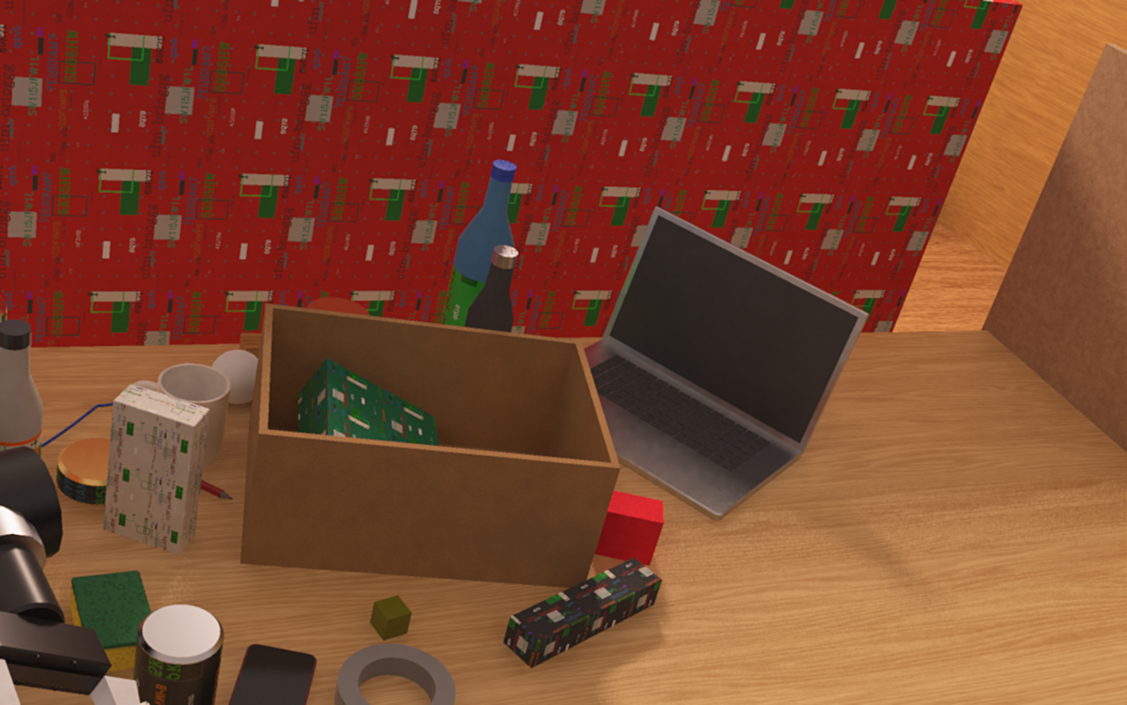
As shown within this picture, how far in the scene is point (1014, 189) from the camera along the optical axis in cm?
476.4

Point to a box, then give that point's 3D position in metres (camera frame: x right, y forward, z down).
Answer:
(155, 468), at (-0.416, 1.430, 0.118)

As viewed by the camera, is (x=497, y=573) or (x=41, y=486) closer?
(x=41, y=486)

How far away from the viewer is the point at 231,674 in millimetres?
1351

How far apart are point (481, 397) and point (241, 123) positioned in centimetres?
54.4

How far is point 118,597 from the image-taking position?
1.353 m

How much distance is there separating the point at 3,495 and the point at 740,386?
41.37 inches

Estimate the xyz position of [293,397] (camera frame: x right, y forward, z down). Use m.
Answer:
(-0.324, 1.684, 0.053)

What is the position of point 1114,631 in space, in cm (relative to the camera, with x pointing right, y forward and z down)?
(68.5, 174.3, 34.7)

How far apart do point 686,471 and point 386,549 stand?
46.5 cm

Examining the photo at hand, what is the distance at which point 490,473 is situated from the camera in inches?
58.02

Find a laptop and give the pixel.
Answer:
(716,366)

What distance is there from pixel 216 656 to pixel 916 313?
3441 millimetres

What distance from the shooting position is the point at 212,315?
2.079 meters

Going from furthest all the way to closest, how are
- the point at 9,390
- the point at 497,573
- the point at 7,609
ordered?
the point at 497,573
the point at 9,390
the point at 7,609

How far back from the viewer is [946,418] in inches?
83.31

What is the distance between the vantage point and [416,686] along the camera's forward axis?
4.567 ft

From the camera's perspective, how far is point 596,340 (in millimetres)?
2076

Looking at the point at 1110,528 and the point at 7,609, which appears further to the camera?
the point at 1110,528
